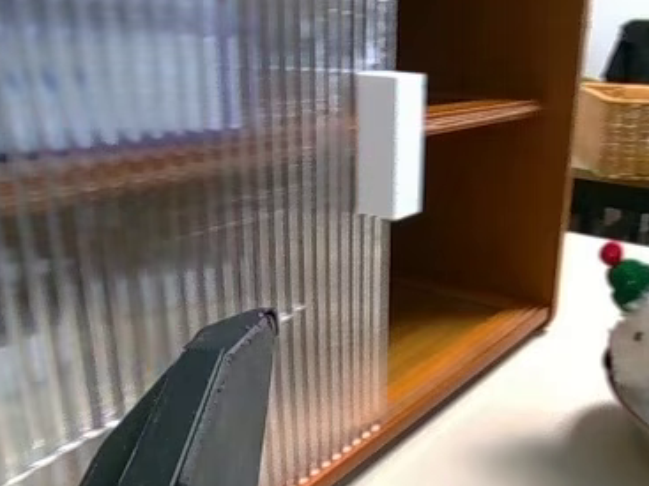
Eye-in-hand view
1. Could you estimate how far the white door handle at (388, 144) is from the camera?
Its depth is about 28.7 centimeters.
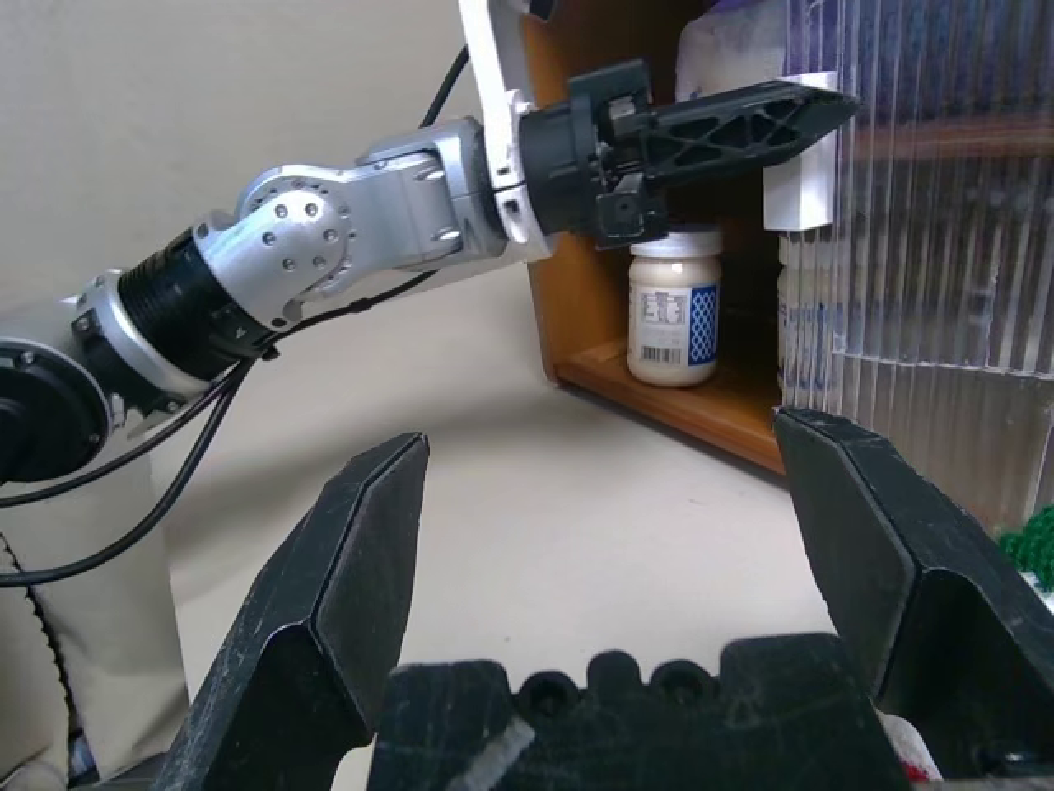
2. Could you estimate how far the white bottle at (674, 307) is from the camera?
Its depth is about 36.7 centimeters.
